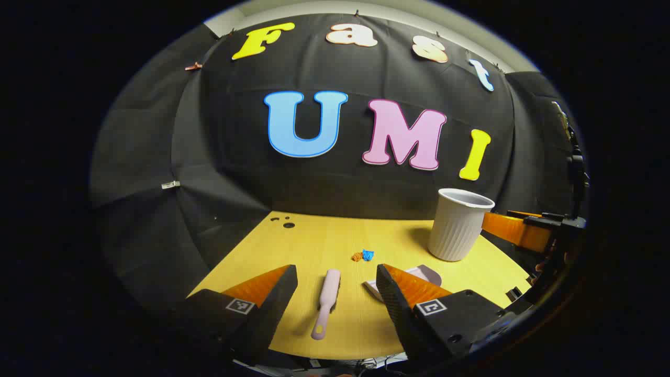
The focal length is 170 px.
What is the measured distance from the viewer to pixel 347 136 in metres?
0.60

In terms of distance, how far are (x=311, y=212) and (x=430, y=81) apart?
0.85 m

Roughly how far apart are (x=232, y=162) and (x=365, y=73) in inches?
27.44

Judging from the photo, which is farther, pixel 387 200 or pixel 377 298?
pixel 387 200

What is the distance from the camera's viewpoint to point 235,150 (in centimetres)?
61.9

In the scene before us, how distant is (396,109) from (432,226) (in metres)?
0.62

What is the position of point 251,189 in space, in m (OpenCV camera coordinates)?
(-0.390, -0.015, 0.713)

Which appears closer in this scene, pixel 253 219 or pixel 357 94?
pixel 357 94

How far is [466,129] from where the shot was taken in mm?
518

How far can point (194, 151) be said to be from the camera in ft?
1.72

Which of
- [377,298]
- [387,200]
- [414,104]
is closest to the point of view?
[377,298]

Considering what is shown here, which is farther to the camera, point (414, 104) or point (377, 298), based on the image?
point (414, 104)

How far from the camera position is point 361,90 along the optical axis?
0.50 metres

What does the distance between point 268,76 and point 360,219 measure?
82.5 centimetres

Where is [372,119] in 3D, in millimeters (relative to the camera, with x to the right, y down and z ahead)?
(140, -304, 556)

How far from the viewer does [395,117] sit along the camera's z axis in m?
0.54

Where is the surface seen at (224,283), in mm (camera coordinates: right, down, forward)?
(-302, 284, 316)

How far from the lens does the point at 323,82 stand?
1.601ft

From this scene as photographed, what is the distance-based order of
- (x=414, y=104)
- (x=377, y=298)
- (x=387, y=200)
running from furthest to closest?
(x=387, y=200) > (x=414, y=104) > (x=377, y=298)

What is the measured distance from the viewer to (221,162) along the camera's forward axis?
0.64m

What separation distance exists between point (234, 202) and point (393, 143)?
782mm

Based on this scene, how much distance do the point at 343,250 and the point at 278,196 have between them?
1.301 feet

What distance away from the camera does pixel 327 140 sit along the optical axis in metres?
0.60
